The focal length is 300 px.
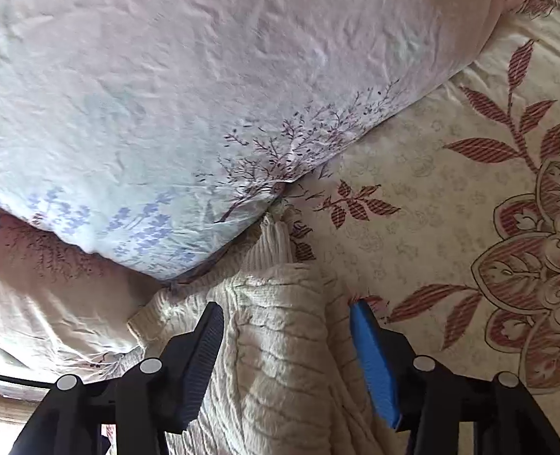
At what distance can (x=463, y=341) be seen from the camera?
122 mm

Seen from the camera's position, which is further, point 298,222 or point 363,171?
point 298,222

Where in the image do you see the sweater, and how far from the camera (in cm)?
(287, 353), 14.1 cm

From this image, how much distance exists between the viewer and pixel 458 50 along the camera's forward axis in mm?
118

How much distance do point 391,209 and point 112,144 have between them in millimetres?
153

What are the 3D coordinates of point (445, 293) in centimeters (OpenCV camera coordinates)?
(8.5, 3.4, 13.4)

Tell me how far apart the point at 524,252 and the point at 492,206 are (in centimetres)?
2.9

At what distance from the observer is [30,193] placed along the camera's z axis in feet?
0.497

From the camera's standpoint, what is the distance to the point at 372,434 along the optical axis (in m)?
0.126

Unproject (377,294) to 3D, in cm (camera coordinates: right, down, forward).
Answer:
(5.6, 3.8, 16.2)

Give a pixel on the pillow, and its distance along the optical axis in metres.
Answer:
(152, 77), 0.097 metres

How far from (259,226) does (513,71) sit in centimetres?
21.3

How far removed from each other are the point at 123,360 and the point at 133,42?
1.532ft

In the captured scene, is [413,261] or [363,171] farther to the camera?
[363,171]

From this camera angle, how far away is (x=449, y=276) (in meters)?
0.134

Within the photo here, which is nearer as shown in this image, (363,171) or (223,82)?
(223,82)

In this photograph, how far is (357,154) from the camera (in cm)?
18.5

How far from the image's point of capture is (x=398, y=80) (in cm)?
12.6

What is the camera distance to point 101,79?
9.3 centimetres
